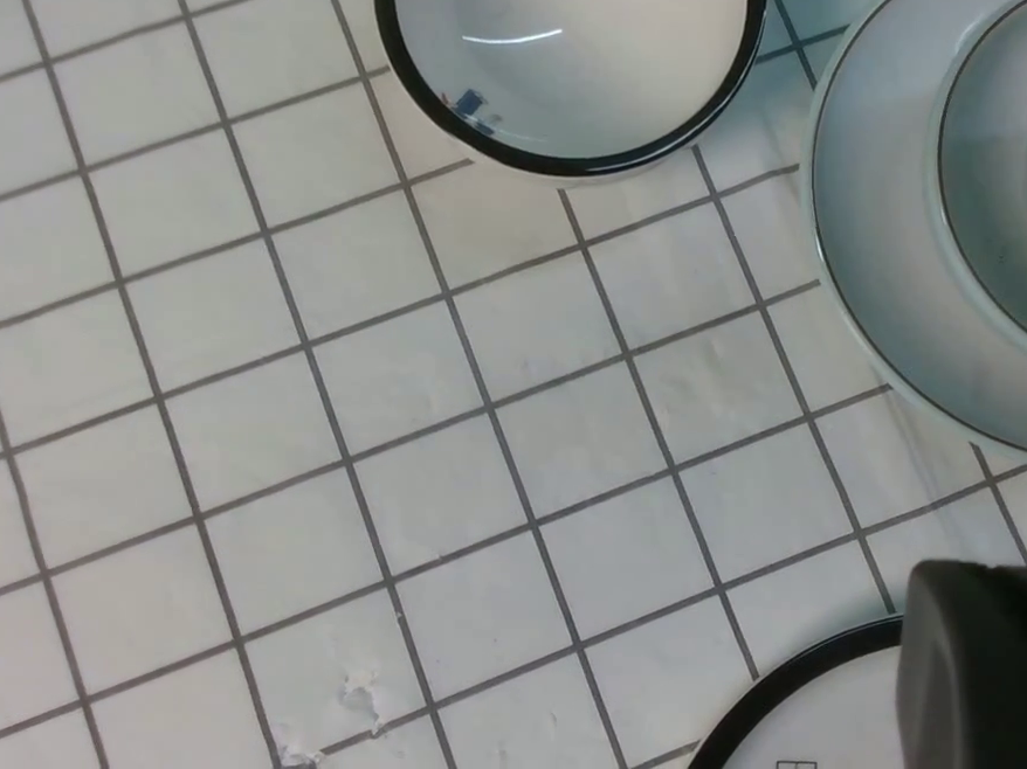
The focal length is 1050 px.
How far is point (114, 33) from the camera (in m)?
0.348
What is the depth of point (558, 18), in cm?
33.4
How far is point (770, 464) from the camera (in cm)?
33.4
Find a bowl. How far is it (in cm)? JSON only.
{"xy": [571, 36], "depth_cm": 33.4}
